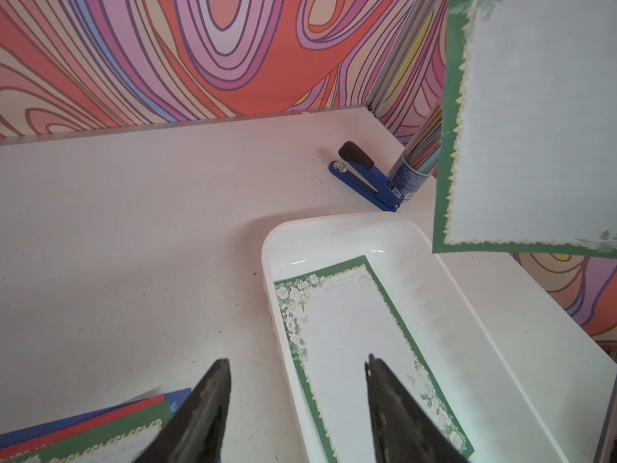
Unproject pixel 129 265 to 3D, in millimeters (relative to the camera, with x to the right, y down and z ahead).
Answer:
(-210, 37, 293)

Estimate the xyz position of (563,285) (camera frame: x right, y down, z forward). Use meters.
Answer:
(0.523, 0.103, 0.557)

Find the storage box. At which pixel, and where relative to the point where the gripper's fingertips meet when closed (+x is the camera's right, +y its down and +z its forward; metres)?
(272,248), offset (-0.038, -0.031, 0.205)

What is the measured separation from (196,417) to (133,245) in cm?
30.7

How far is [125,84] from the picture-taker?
39.0 centimetres

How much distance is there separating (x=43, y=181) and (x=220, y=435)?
0.404 metres

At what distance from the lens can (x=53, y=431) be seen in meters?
0.205

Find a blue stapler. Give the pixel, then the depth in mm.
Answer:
(366, 180), 506 mm

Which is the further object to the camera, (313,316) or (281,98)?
(281,98)

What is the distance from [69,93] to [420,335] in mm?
594

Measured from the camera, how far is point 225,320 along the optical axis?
29.6cm

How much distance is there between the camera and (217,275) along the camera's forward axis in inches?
12.69

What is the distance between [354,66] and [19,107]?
0.652m

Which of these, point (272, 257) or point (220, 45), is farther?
point (220, 45)

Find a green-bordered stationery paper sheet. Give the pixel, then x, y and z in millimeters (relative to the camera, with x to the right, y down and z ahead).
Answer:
[357,341], at (61, 130, 333)

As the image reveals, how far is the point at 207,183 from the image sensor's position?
0.399m

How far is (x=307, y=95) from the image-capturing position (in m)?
0.635

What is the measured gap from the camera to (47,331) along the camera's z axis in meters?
0.237

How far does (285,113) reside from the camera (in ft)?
2.016

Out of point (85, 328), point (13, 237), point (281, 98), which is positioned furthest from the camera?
point (281, 98)
